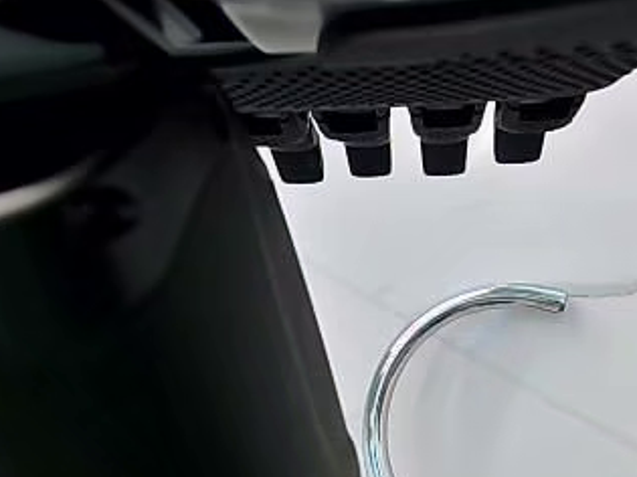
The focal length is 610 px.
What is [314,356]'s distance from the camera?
70 millimetres

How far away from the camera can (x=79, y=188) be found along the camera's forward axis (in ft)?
0.161

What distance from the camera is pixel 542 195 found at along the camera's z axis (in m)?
0.465

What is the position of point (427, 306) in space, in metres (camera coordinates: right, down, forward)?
(0.093, 0.059, 0.514)

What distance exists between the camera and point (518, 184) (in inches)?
18.70

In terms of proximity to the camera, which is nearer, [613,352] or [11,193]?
[11,193]

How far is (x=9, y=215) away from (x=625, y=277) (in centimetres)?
46.2

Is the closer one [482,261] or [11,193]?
[11,193]

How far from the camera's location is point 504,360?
0.480 meters

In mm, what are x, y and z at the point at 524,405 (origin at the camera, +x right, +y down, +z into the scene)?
(166, 137, 471)

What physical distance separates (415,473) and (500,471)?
76mm

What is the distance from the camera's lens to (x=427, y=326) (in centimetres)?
49.0

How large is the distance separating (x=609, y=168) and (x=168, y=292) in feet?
1.493

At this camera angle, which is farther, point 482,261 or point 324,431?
point 482,261

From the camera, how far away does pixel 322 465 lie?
0.219 ft

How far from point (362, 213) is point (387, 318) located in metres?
0.096

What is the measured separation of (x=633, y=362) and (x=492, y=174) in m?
0.185

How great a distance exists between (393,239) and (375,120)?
418 millimetres

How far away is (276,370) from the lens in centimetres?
6.1

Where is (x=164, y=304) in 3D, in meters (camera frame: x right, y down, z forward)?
(-0.012, 0.005, 0.052)

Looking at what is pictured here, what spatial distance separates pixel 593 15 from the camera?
0.173 feet
